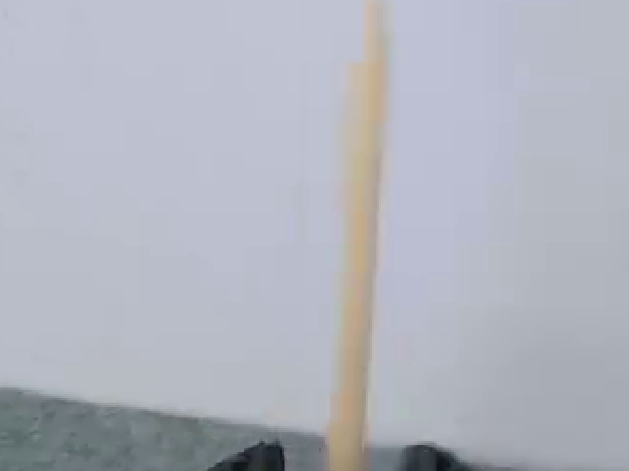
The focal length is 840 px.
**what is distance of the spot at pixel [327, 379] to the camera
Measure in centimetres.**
38.9 centimetres

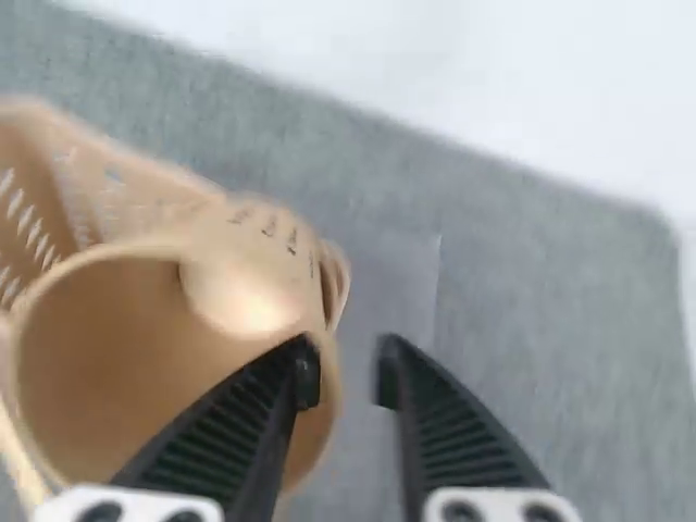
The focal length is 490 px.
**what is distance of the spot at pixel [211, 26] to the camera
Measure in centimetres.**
38.1 centimetres

